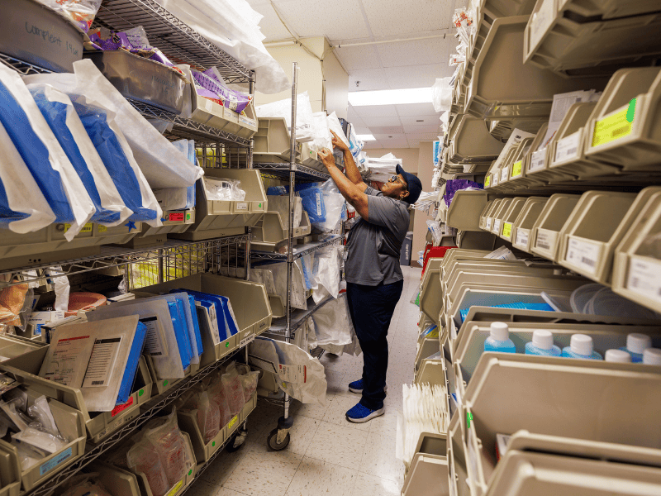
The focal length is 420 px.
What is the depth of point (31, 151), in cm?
90.9
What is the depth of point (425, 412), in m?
1.654
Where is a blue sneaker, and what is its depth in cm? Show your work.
Position in the image: (363, 413)
Edges: (346, 416), (385, 411)
Apparent size = √((385 - 346)² + (416 - 411)²) = 39 px
True size ≈ 24.2 cm
Depth = focal length × true size / apparent size = 420 × 24.2 / 39 = 260.6 cm
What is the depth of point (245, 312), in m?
2.084
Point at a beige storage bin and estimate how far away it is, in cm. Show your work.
Position in the image: (514, 77)
Edges: (476, 60), (600, 88)
Apparent size = √((600 - 476)² + (88 - 60)²) = 127 px
True size ≈ 34.1 cm
Depth = focal length × true size / apparent size = 420 × 34.1 / 127 = 112.8 cm
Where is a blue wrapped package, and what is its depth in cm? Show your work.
Position in the image: (80, 154)
Edges: (42, 84), (118, 223)
Apparent size = √((118 - 42)² + (223 - 84)²) = 158 px
True size ≈ 37.5 cm
Depth = focal length × true size / apparent size = 420 × 37.5 / 158 = 99.7 cm
